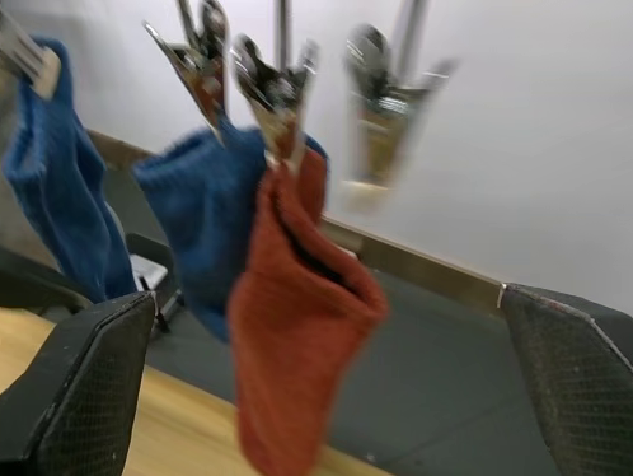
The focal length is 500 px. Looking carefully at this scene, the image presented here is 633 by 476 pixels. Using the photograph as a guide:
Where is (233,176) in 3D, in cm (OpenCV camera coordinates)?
(-3.6, -2.7, 21.5)

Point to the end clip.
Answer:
[380, 99]

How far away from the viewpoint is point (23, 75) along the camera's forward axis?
21.7 cm

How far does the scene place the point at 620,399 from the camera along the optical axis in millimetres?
70

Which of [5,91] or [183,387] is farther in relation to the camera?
[183,387]

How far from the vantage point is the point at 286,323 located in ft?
0.732

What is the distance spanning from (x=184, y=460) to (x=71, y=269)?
15.3 cm

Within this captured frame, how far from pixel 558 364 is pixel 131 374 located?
0.074 meters

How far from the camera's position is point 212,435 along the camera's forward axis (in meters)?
0.333

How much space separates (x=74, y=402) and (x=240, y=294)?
157 millimetres

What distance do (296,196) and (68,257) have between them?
0.132 meters

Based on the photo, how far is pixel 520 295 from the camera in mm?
98

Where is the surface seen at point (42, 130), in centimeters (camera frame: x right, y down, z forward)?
(-12.6, -4.9, 22.0)

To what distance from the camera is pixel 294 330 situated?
0.735 ft

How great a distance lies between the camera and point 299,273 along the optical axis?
20.4cm

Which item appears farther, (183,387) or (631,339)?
(183,387)

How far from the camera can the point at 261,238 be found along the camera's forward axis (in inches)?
7.96

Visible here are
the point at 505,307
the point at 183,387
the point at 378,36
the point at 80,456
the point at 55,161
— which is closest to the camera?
the point at 80,456
